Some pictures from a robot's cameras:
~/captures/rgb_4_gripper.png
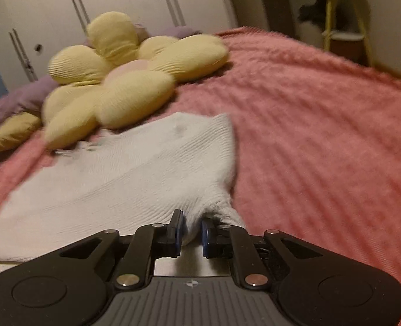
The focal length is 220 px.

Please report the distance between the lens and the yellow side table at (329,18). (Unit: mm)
1192 millimetres
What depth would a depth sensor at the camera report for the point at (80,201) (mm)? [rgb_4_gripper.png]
218 millimetres
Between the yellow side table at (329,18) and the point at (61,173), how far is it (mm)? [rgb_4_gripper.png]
1904 millimetres
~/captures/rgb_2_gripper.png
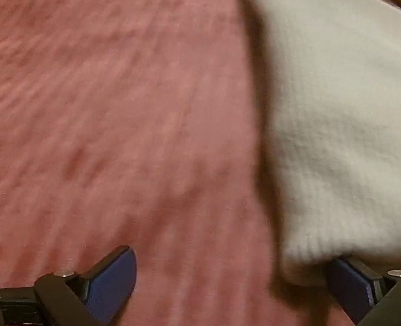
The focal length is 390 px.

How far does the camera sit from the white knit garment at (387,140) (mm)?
162 millimetres
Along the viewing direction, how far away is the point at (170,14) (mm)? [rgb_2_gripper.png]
298 millimetres
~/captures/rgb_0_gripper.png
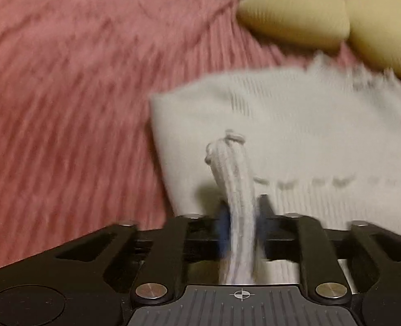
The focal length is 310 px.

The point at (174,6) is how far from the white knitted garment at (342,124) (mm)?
286 millimetres
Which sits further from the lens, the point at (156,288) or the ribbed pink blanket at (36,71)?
The ribbed pink blanket at (36,71)
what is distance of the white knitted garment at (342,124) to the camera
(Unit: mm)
255 millimetres
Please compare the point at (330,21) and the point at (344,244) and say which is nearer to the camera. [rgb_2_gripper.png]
The point at (344,244)
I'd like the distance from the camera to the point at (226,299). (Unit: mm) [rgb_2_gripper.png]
152 millimetres
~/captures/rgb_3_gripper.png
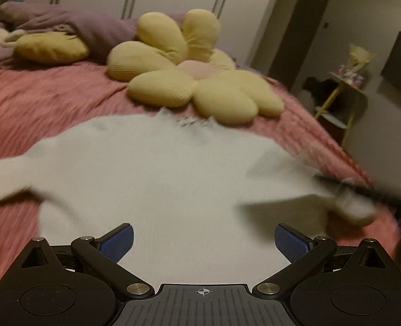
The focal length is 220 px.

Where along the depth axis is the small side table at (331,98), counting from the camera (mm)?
1735 millimetres
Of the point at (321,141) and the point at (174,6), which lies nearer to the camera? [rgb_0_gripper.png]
The point at (321,141)
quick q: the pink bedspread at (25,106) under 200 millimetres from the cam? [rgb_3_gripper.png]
No
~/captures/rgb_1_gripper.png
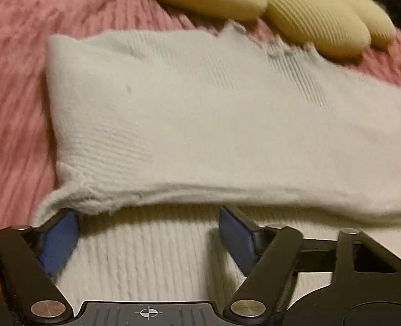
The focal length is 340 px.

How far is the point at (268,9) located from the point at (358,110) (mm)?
183 millimetres
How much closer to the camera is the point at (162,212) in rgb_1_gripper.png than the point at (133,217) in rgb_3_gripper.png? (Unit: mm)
64 millimetres
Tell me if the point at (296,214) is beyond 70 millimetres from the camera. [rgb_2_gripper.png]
Yes
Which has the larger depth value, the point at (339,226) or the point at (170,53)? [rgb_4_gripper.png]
The point at (170,53)
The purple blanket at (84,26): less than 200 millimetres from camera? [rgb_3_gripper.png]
No
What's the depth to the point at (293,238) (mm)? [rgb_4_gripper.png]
83 millimetres
